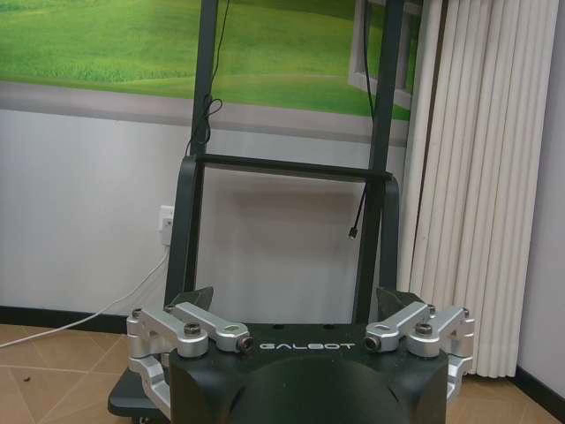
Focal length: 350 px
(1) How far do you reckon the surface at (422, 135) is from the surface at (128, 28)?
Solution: Straight line: 94.1 cm.
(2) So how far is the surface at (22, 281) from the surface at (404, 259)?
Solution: Somewhere around 120.4 cm.
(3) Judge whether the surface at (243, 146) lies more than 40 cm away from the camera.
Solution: yes
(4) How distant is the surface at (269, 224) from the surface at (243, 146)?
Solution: About 26.5 cm apart.
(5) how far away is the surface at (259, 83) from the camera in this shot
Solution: Close to 108.0 cm.
